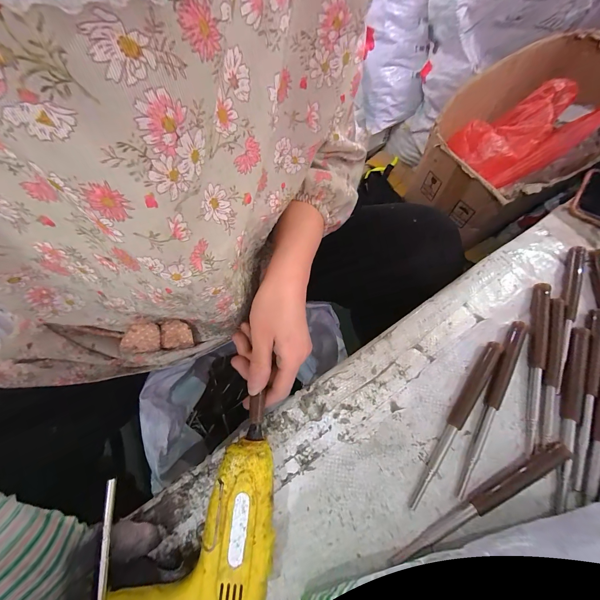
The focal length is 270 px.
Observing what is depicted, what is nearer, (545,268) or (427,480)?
(427,480)

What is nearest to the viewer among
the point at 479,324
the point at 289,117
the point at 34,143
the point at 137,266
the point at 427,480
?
the point at 34,143

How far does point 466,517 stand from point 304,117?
1.145ft

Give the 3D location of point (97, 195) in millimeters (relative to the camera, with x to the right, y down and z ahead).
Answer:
(-87, -45, 118)

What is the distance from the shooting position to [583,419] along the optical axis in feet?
0.84

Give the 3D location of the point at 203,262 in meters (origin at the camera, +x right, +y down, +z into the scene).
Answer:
(-0.062, -0.024, 0.177)

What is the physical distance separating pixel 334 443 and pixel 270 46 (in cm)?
28.9

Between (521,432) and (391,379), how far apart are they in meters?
0.13

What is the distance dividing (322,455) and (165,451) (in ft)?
0.76

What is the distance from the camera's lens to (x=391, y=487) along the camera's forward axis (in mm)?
243

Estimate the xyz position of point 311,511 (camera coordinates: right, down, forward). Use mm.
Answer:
(10, 182, 236)

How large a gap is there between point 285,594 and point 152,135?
1.040ft

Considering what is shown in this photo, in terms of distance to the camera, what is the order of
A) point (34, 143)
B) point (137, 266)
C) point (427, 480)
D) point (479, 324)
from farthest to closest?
point (479, 324) > point (427, 480) > point (137, 266) > point (34, 143)

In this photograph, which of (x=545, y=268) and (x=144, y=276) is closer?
(x=144, y=276)

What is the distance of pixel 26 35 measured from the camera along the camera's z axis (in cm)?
7.9

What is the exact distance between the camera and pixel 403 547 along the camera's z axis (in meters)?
0.23

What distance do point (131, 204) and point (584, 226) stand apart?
50.5 cm

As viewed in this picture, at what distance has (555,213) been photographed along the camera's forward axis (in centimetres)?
36.2

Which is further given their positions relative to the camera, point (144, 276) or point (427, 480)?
point (427, 480)

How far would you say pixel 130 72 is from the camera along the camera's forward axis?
0.10 metres

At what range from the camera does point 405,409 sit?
267mm

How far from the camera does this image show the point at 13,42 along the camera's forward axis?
8.0cm

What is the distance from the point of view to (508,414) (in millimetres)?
266
